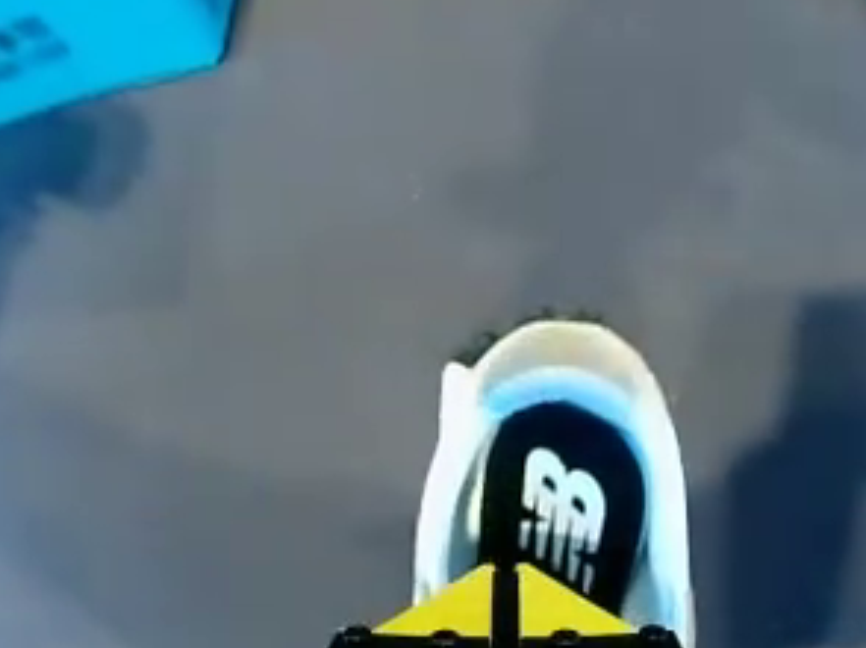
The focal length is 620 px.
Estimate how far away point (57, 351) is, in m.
0.286
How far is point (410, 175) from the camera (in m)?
0.296
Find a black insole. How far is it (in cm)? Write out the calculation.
Position in the image: (567, 499)
Edge pixels: (485, 476), (643, 523)
Apparent span = √((643 - 485)² + (523 - 476)²) = 165 px
Physical span ≈ 5.5 cm
Depth = focal length × physical span / apparent span = 620 × 5.5 / 165 = 20.7 cm
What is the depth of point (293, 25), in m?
0.310
